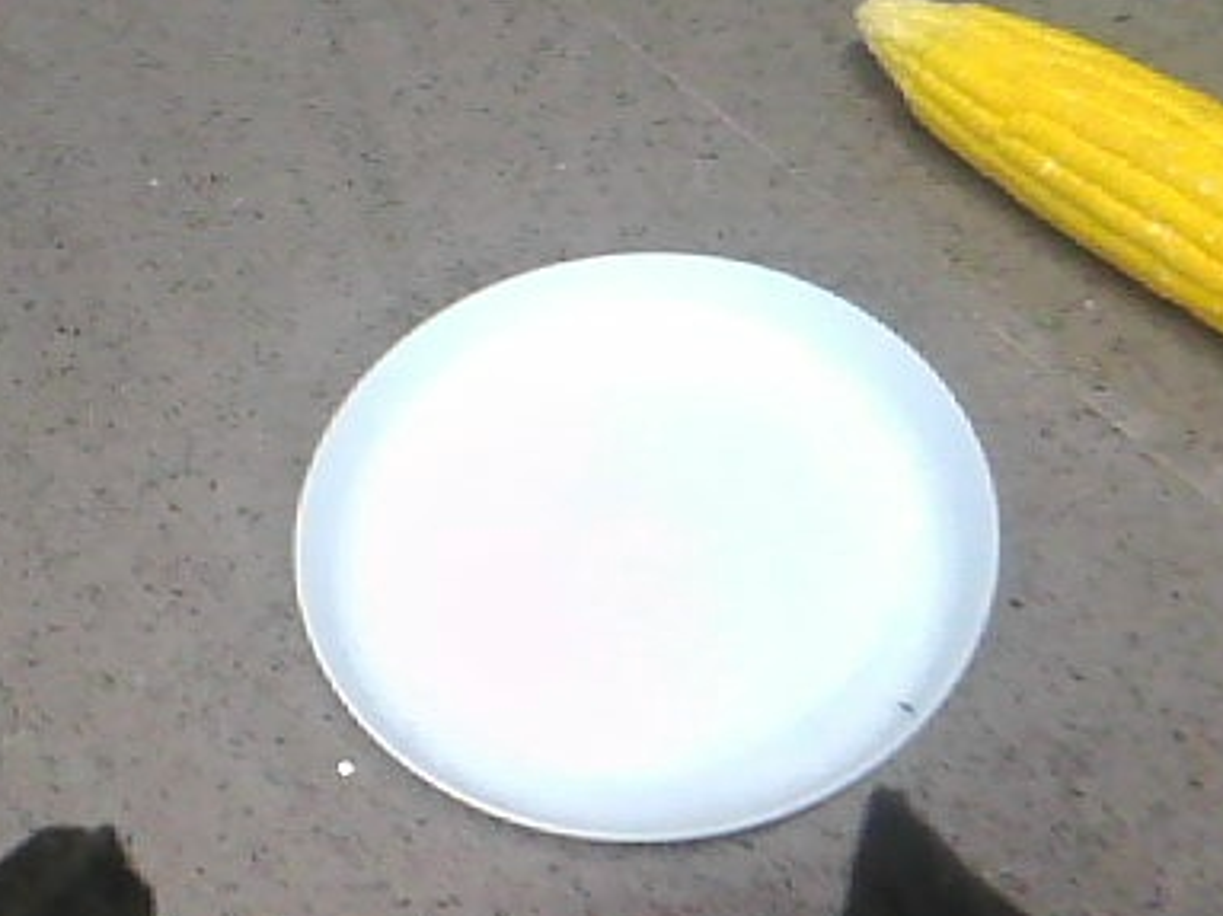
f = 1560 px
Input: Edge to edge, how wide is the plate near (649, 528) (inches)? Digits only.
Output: 7.1
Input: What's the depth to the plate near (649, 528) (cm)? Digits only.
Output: 42.9
